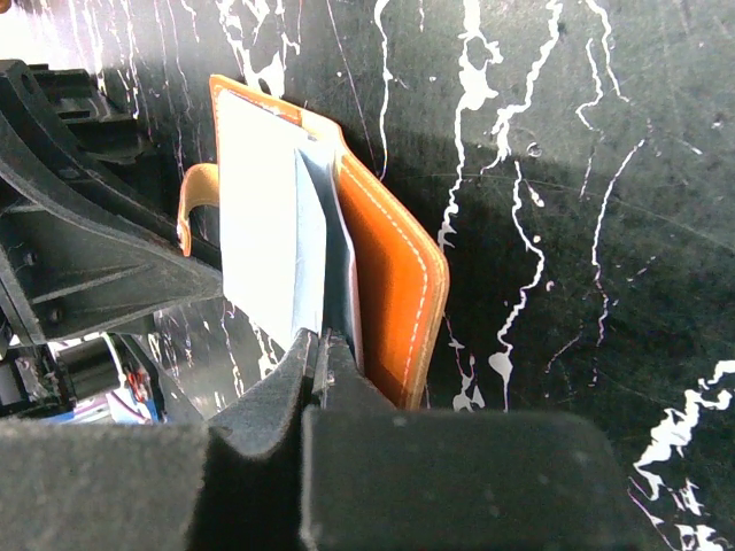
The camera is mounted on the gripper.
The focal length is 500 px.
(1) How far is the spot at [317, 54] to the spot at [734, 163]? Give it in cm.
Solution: Estimated: 11.4 cm.
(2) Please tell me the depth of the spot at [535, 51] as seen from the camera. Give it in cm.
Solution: I'd estimate 10.2 cm.
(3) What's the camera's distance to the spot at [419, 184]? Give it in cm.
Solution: Roughly 13.6 cm.
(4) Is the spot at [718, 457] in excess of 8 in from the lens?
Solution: No
